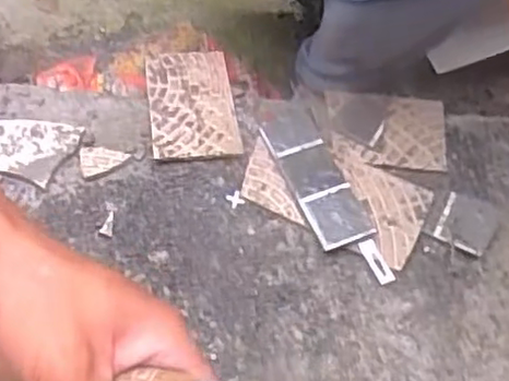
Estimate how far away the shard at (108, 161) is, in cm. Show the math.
Edge pixels: (78, 155), (132, 155)
True span: about 5.8 cm
Apparent span = 132 - 78 = 54 px
Focal length: about 680 px
Distance = focal length * true span / apparent span = 680 * 5.8 / 54 = 73.0 cm
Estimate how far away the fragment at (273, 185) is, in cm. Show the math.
Edge pixels: (257, 137), (306, 226)
True span: about 10.9 cm
Apparent span = sqrt((306 - 257)^2 + (226 - 137)^2) = 102 px
Distance = focal length * true span / apparent span = 680 * 10.9 / 102 = 72.7 cm
